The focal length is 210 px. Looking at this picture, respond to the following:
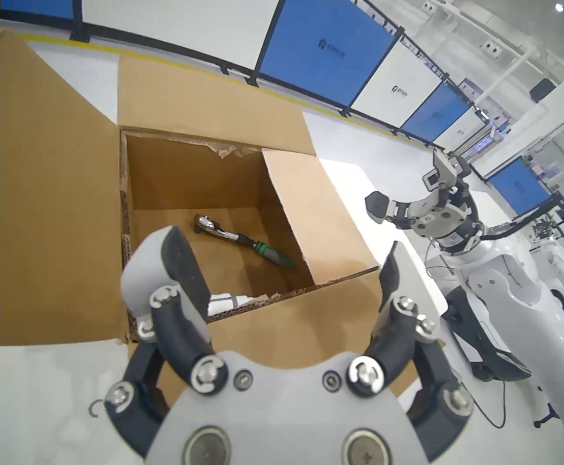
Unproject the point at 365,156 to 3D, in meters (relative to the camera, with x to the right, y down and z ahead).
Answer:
(0.950, -0.934, 2.577)

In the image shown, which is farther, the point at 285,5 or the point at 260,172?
the point at 285,5

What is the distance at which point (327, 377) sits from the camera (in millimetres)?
58

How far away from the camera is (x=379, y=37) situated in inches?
86.62

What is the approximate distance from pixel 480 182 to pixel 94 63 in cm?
622.1

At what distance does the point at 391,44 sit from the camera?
7.533 feet

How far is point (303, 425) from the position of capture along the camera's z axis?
4.7 centimetres

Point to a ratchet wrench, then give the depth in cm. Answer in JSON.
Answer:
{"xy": [242, 241], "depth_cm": 38.3}

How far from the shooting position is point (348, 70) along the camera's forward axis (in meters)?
2.46

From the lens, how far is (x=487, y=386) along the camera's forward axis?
137.1 cm

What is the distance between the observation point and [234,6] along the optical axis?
164.9 cm

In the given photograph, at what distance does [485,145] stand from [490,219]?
14.244 feet

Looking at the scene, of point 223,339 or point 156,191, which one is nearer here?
point 223,339

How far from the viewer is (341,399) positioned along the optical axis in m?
0.05

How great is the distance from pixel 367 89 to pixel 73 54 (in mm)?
3011

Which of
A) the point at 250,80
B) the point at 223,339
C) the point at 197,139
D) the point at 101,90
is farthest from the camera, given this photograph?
the point at 250,80

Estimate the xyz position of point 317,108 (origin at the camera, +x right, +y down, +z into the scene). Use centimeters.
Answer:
(38.3, -157.5, 265.3)

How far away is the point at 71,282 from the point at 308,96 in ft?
10.05
